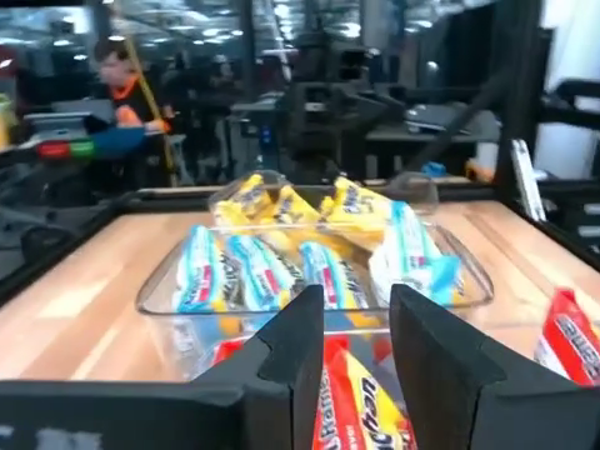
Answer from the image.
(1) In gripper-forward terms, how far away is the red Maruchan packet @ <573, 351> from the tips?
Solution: Something like 59 mm.
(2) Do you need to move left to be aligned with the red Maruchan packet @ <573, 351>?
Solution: No
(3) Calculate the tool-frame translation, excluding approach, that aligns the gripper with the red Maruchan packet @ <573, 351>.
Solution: The gripper should go 108 mm right and 61 mm down.
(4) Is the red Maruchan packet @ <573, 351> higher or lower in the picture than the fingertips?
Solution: In the picture, the red Maruchan packet @ <573, 351> appears lower than the fingertips.
